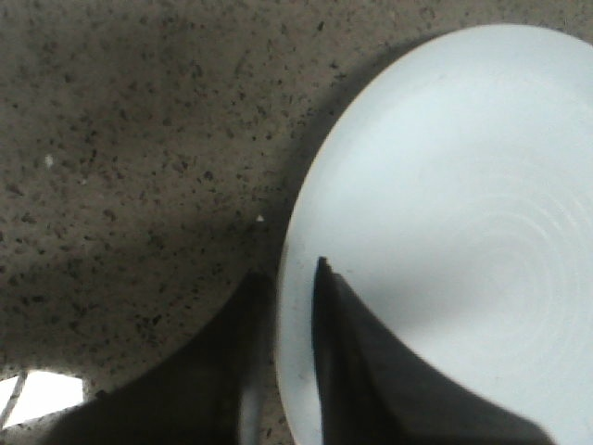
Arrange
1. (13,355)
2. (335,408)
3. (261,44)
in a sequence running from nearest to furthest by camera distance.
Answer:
(335,408), (13,355), (261,44)

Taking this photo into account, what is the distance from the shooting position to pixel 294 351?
141 mm

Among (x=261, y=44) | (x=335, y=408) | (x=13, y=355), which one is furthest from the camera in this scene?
(x=261, y=44)

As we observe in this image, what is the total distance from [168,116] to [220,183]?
0.085 ft

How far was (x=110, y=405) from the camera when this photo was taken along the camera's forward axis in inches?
2.45

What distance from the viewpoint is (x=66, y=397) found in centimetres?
13.0

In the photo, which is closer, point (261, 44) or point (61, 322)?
point (61, 322)

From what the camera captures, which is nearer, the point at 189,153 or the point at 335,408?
the point at 335,408

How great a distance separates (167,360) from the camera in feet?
0.26

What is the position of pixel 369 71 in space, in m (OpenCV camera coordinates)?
(0.025, -0.046, 0.160)

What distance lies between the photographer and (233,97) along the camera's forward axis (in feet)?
0.48

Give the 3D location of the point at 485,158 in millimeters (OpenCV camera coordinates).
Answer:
(70, -16, 170)

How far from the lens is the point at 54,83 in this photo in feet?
0.44

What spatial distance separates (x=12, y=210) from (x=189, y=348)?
7.9 centimetres

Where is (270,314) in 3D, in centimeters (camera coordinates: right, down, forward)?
(-0.8, 3.2, 12.9)

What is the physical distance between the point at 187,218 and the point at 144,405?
8.4 cm

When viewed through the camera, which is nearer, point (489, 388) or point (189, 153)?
point (189, 153)

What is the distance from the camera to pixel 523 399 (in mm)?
171

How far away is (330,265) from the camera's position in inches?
5.87

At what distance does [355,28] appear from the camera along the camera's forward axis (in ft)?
0.52

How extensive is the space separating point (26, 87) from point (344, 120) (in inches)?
3.72

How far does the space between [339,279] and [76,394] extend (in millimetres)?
82

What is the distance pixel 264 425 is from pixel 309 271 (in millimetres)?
51
